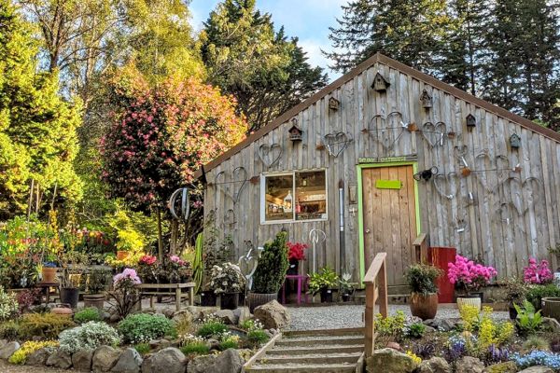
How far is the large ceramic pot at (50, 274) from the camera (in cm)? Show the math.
Edges: (49, 267), (49, 283)
Physical span: about 28.9 cm
Span in pixels = 283 - 267 = 16 px
Focal length: about 490 px
Distance from the camera = focal length * physical span / span in pixels = 490 * 28.9 / 16 = 885.1 cm
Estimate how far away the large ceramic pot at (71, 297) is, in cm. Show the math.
Edges: (71, 287), (71, 308)
Physical span: about 32.9 cm
Span in pixels = 308 - 287 = 21 px
Distance from the camera = focal length * physical span / span in pixels = 490 * 32.9 / 21 = 767.7 cm
